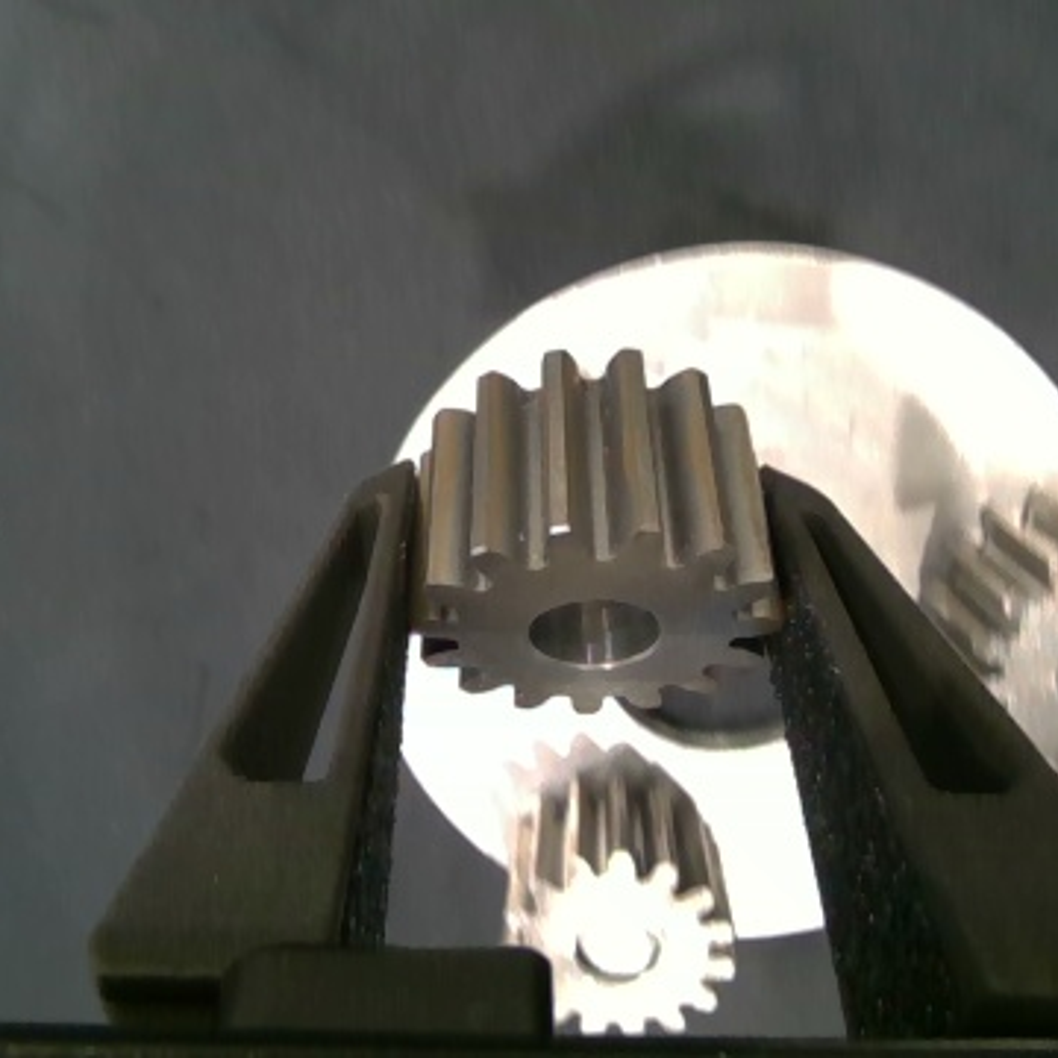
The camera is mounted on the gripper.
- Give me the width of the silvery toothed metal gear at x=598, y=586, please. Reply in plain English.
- To grasp the silvery toothed metal gear at x=598, y=586, the gripper must open about 3.8 cm.
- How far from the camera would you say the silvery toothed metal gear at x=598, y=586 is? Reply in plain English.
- The z-distance from the camera to the silvery toothed metal gear at x=598, y=586 is 10.4 cm.
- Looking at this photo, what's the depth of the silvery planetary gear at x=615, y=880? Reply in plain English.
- The z-distance from the camera to the silvery planetary gear at x=615, y=880 is 16.0 cm.
